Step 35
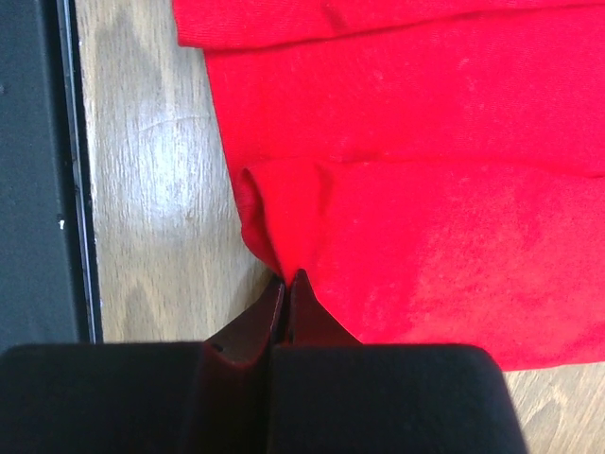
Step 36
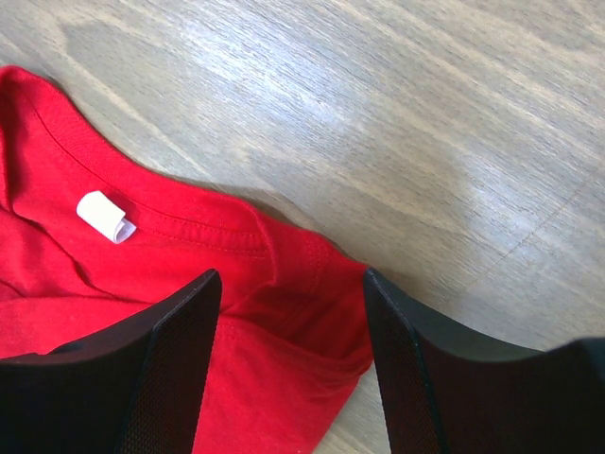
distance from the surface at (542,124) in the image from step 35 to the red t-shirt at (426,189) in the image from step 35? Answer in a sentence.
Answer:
Measured in 3D, the distance from the surface at (542,124) in the image from step 35 to the red t-shirt at (426,189) in the image from step 35 is 5.5cm.
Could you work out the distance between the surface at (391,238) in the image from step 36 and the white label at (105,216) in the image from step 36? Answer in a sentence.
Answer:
In the real scene, the surface at (391,238) in the image from step 36 and the white label at (105,216) in the image from step 36 are separated by 13.2cm, point to point.
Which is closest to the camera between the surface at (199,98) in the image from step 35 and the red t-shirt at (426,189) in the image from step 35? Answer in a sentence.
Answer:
Checking the surface at (199,98) in the image from step 35 against the red t-shirt at (426,189) in the image from step 35, the one with less depth is the surface at (199,98) in the image from step 35.
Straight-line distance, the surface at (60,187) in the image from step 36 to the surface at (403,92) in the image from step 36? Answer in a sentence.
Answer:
The distance separating the surface at (60,187) in the image from step 36 and the surface at (403,92) in the image from step 36 is roughly 16.9cm.
